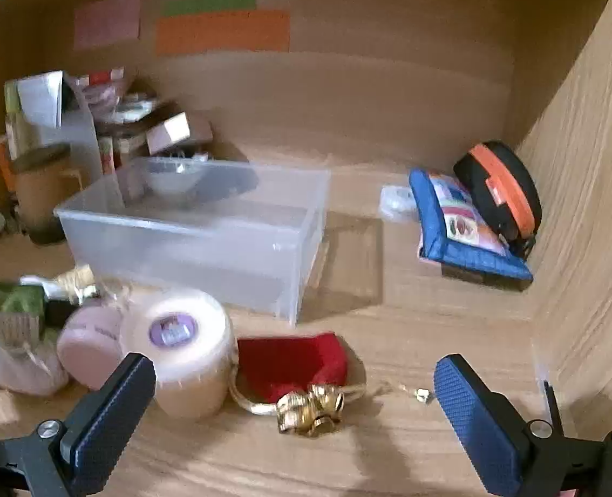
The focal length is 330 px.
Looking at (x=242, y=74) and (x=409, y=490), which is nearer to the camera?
(x=409, y=490)

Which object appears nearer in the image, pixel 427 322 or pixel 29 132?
pixel 427 322

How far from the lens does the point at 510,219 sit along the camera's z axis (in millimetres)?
293

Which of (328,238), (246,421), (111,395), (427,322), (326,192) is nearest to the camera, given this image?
(111,395)

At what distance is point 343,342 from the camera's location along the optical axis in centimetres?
25.7

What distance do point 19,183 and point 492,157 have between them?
1.814 feet

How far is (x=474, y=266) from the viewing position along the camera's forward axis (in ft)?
0.980

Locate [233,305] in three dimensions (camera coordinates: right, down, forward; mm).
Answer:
(-63, 49, 281)

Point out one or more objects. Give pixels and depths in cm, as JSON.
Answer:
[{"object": "red pouch", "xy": [292, 362], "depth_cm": 22.7}, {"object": "blue pouch", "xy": [466, 229], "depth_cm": 31.3}, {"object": "white tape roll", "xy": [185, 344], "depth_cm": 16.7}, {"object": "pink tub", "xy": [90, 338], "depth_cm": 16.1}]

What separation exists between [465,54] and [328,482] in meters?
0.490

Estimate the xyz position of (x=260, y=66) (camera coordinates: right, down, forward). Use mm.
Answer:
(-61, -255, 414)

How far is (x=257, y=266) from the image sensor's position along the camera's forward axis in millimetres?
248

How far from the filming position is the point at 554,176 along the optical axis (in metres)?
0.273

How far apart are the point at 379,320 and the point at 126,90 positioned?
45.2cm

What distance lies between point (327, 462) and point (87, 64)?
64.3cm

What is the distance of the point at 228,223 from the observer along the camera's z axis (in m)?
0.400

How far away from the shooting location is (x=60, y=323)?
0.607 ft

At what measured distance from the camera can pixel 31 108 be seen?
0.312 m
